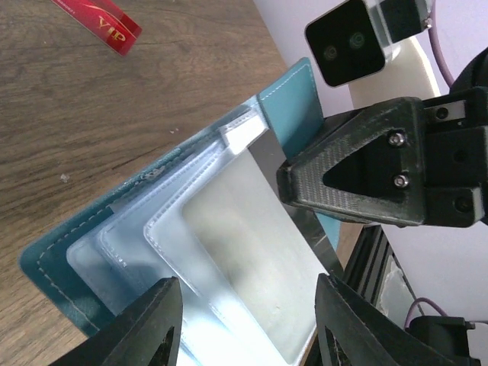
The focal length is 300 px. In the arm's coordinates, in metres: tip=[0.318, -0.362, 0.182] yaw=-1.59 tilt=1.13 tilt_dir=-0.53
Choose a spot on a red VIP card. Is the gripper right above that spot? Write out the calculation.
Red VIP card: at (101, 15)
Spot straight below the gripper: (230, 297)
Gap right in the picture ≈ -0.042 m
Gap up in the picture ≈ 0.274 m
Picture right, in the arm's axes = (cos(yaw), sin(yaw)) = (cos(-1.59), sin(-1.59)) = (-0.019, -1.000)
Picture up, in the arm's axes = (-sin(yaw), cos(yaw)) = (1.000, -0.019)
Move = gap right · picture right + gap up · picture up = -0.042 · (-0.019, -1.000) + 0.274 · (1.000, -0.019) = (0.275, 0.037) m
Target = tip + move = (0.318, -0.362) + (0.275, 0.037) = (0.593, -0.325) m
Length of the move = √(0.275² + 0.037²) = 0.277 m
Lined up (within 0.02 m)? 0.277 ≥ 0.02, so no
